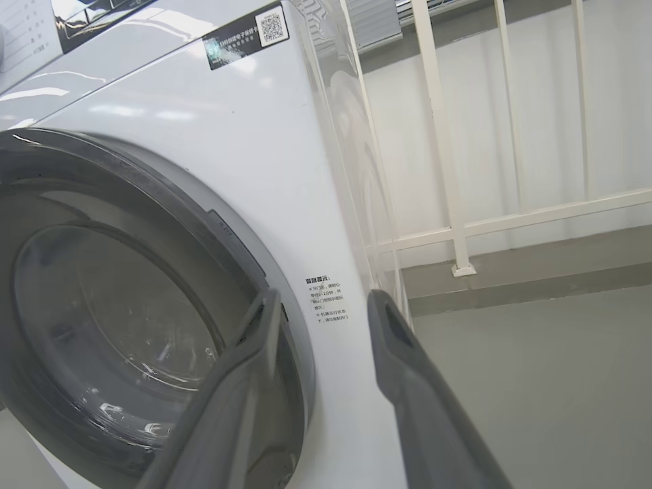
Estimate depth: the white railing at column 439, row 136. I need it in mm.
=> 917 millimetres
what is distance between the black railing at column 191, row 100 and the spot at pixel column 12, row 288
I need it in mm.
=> Not visible
